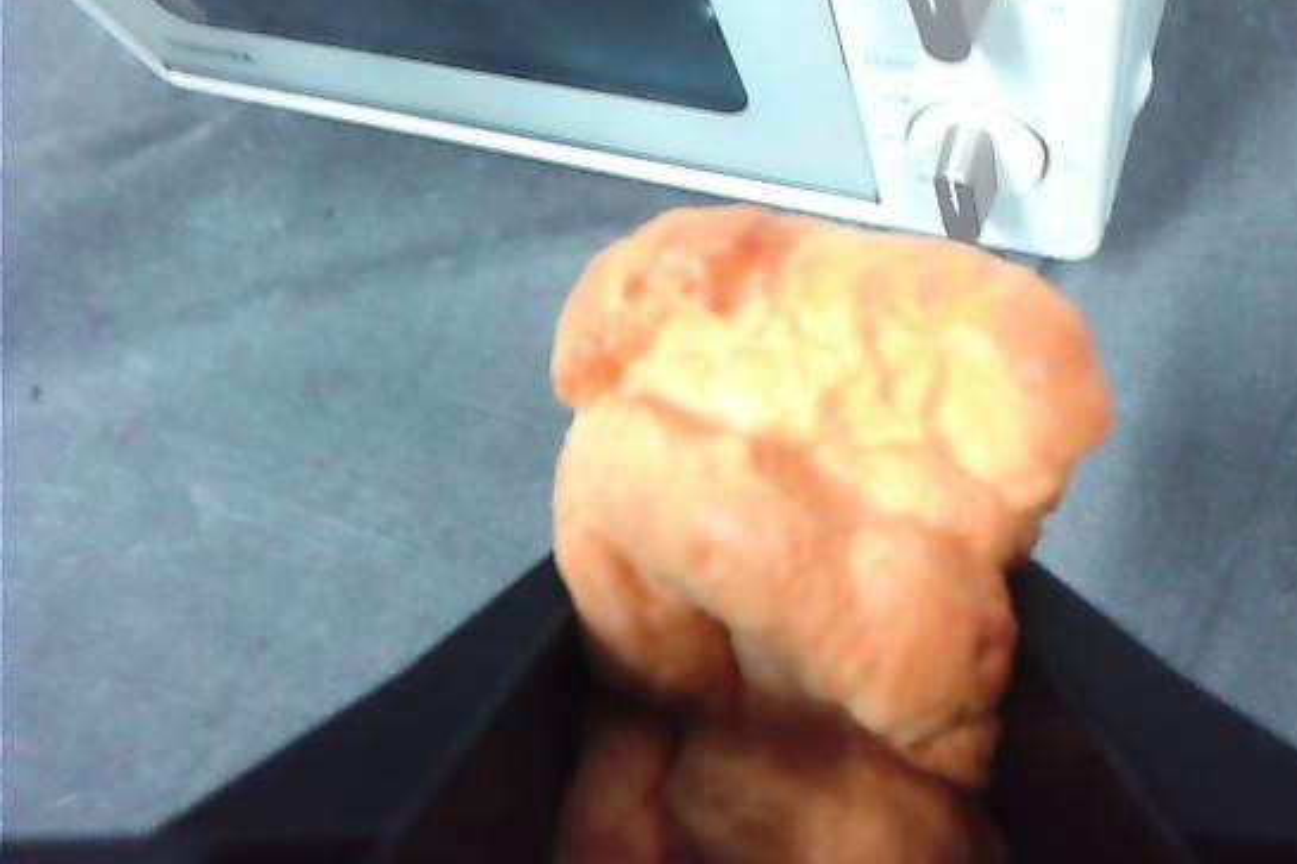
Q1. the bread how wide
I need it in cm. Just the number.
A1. 4.2

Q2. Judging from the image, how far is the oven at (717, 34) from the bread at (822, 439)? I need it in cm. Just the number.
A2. 20.9

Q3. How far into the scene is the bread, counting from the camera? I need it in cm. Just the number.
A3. 9.0

